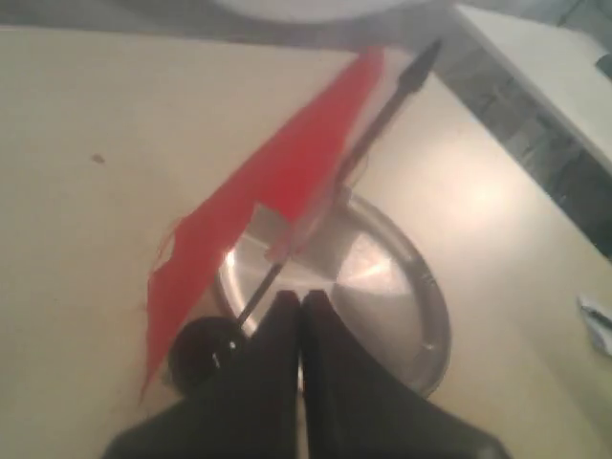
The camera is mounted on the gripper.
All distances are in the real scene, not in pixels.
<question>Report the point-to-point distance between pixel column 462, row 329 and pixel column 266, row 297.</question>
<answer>A straight line from pixel column 462, row 329 to pixel column 266, row 297 would be 25.4 cm long.</answer>
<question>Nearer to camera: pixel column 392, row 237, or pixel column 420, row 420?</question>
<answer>Pixel column 392, row 237 and pixel column 420, row 420 differ in depth, and the closer of them is pixel column 420, row 420.</answer>
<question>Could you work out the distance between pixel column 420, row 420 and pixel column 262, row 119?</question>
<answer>In the real scene, pixel column 420, row 420 and pixel column 262, row 119 are separated by 60.1 cm, point to point.</answer>
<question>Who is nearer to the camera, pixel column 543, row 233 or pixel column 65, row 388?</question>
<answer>For pixel column 543, row 233 versus pixel column 65, row 388, closer to the camera is pixel column 65, row 388.</answer>
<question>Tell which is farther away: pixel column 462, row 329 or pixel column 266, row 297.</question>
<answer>Of pixel column 462, row 329 and pixel column 266, row 297, the one farther from the camera is pixel column 462, row 329.</answer>
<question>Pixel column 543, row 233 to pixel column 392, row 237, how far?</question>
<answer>Measured point to point, pixel column 543, row 233 and pixel column 392, row 237 are 38.8 cm apart.</answer>
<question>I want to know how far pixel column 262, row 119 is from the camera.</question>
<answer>The camera is separated from pixel column 262, row 119 by 63.9 cm.</answer>
